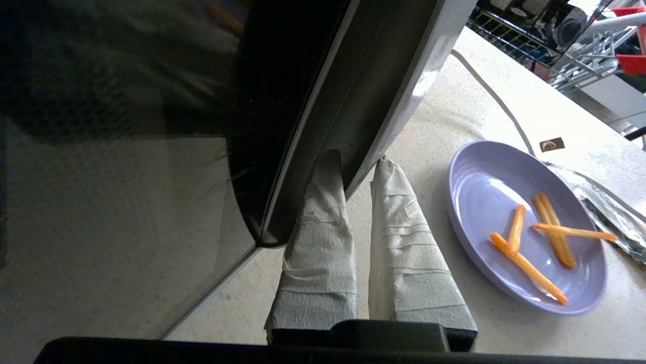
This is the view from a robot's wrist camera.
depth check: the foil packet at (605, 212) beyond the spot at pixel (609, 102)? Write 1 for yes and 0 for no.
0
Can you tell how far the spot at pixel (475, 50) is from the camera in cm?
55.3
Which one is deeper in the image, the spot at pixel (477, 167) or the spot at pixel (270, 286)?
spot at pixel (477, 167)
For the log: distance between the spot at pixel (609, 102) and the foil packet at (605, 212) in cm?
221.1
the spot at pixel (439, 141) further from lens than the spot at pixel (561, 25)
Write 1 for yes and 0 for no.
0
What distance is the spot at pixel (575, 327) from the camera at in cm?
32.2
